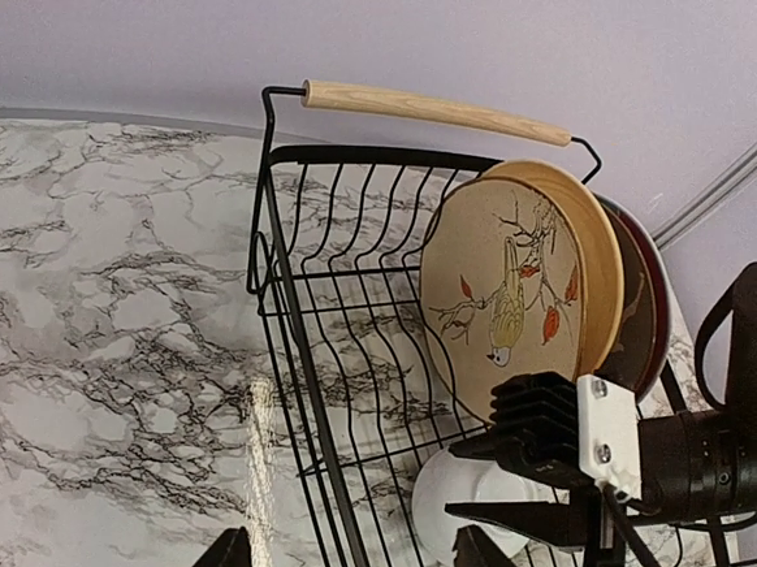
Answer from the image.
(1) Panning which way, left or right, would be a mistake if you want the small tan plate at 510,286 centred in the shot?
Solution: left
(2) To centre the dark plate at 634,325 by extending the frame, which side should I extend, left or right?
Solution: right
